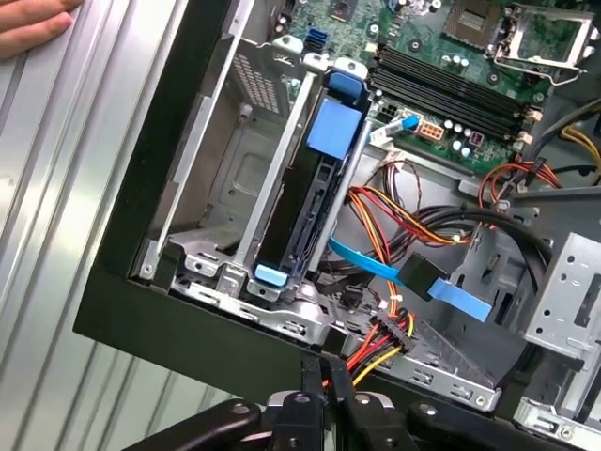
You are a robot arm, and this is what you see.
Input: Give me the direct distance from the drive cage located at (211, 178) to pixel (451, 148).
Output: About 21.4 cm apart.
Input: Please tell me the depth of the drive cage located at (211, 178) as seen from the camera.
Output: Its depth is about 32.7 cm.
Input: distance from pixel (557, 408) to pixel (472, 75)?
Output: About 26.6 cm, straight-line.
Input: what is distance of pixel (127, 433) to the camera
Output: Pixel (127, 433) sits about 36.6 cm away.
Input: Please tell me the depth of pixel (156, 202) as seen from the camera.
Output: Pixel (156, 202) sits about 17.9 cm away.
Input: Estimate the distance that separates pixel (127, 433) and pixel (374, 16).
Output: Close to 45.8 cm.
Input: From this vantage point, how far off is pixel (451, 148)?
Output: 32.8 cm.
